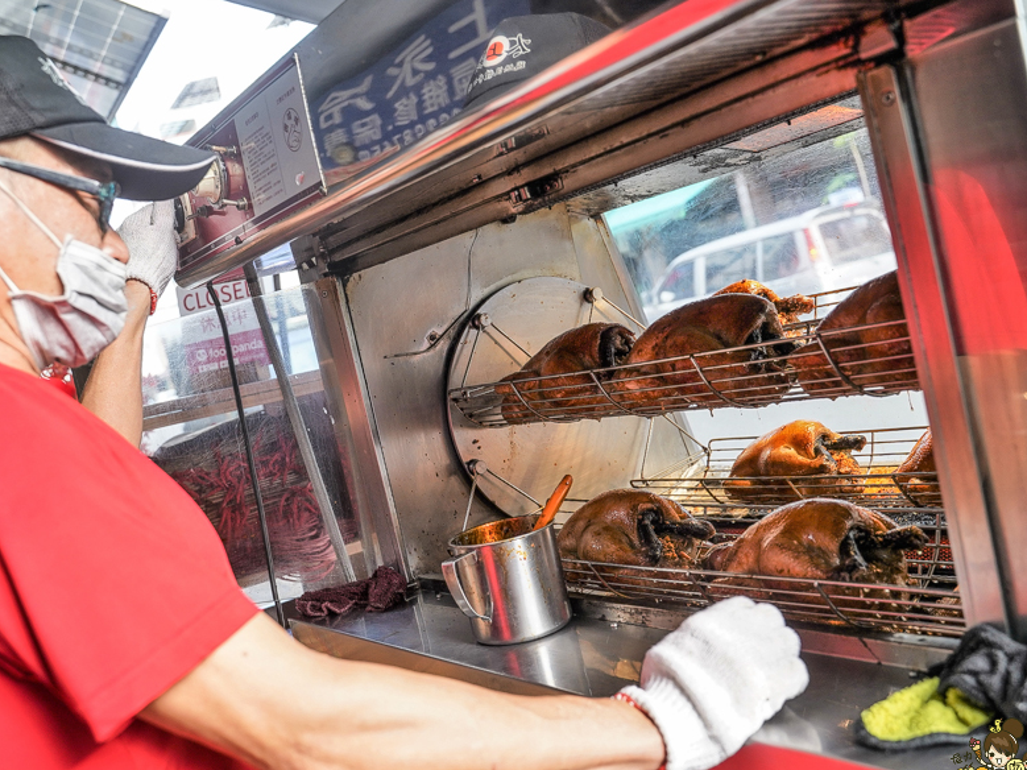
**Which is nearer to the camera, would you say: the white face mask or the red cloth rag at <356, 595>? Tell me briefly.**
The closer one is the white face mask.

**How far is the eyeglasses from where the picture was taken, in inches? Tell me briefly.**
The depth is 28.2 inches.

